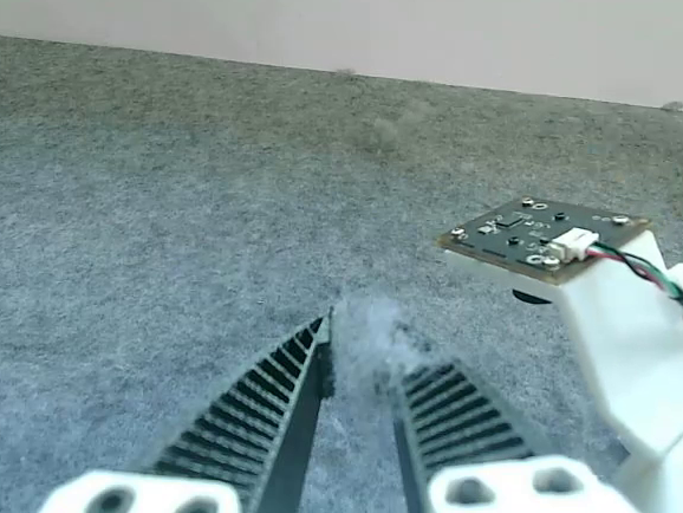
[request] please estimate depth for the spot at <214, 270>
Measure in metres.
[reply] 0.276 m
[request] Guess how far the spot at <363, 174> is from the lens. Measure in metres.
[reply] 0.341 m
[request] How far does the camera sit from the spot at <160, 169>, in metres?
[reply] 0.333 m
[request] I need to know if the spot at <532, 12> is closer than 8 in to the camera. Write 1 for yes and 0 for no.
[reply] 0
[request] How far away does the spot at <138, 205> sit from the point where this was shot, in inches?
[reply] 12.1 in
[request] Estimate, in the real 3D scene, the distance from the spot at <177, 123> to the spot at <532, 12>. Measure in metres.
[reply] 0.270 m
